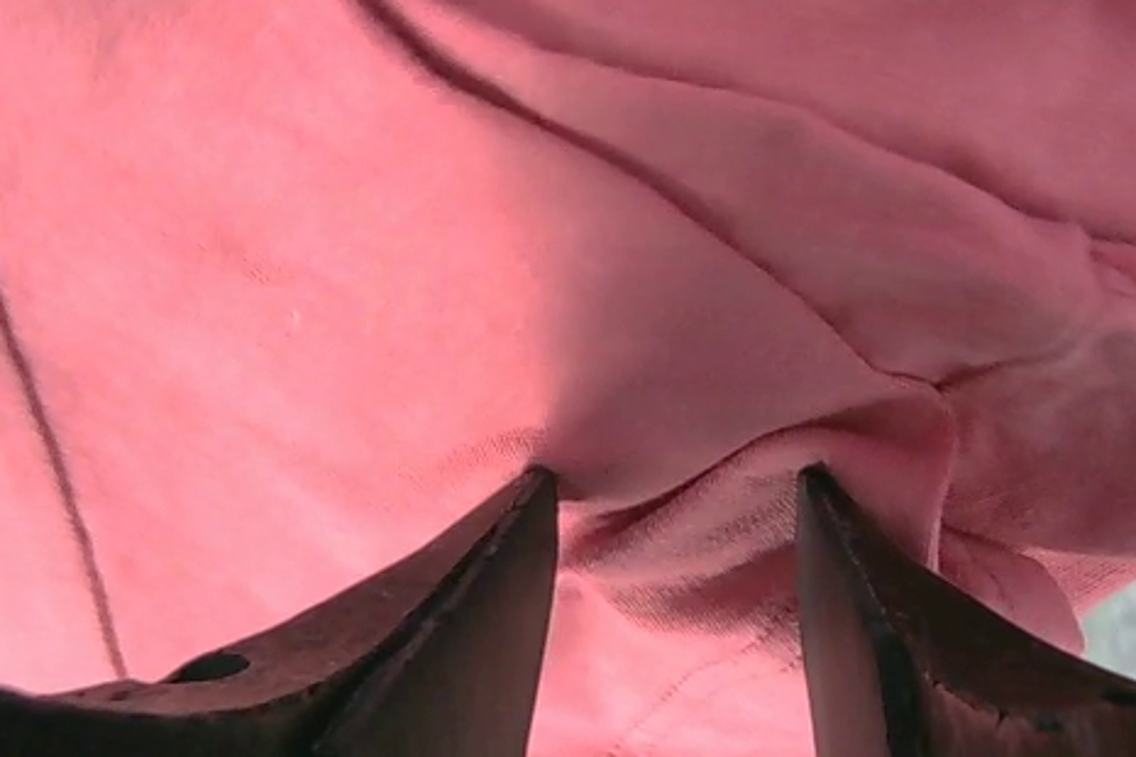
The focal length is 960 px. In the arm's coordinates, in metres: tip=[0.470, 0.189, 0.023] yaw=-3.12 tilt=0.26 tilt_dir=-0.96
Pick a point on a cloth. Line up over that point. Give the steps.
Cloth: at (983, 152)
Where the gripper would land: (672, 492)
Offset right in the picture ≈ 0.038 m
Offset up in the picture ≈ 0.056 m
Picture right, in the arm's axes = (cos(yaw), sin(yaw)) = (cos(-3.12), sin(-3.12)) = (-1.000, -0.022)
Picture up, in the arm's axes = (-sin(yaw), cos(yaw)) = (0.022, -1.000)
Move = offset right × picture right + offset up × picture up = 0.038 × (-1.000, -0.022) + 0.056 × (0.022, -1.000) = (-0.037, -0.057) m
Goal = tip + move = (0.470, 0.189) + (-0.037, -0.057) = (0.433, 0.132) m
Distance to move = √((-0.037)² + (-0.057)²) = 0.068 m
Lined up before the move (within 0.02 m)? 0.068 ≥ 0.02, so no
